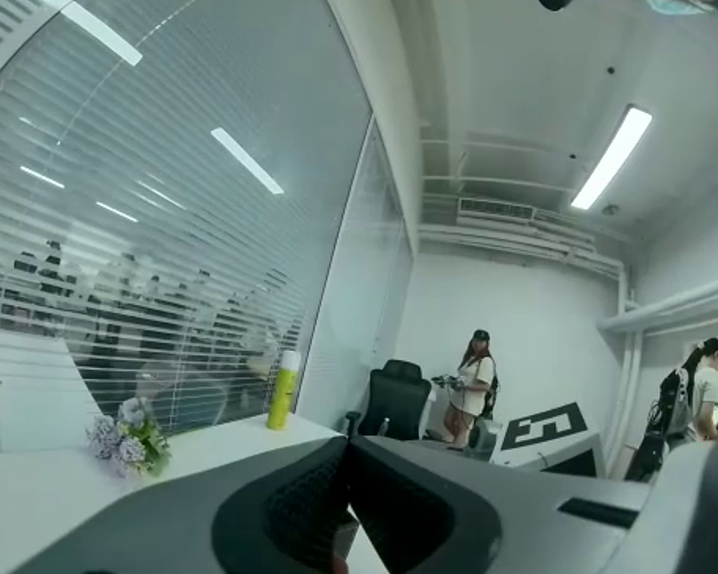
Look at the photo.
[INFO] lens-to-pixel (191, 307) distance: 44.6 cm
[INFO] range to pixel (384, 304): 205.4 cm
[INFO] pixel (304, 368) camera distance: 90.9 cm
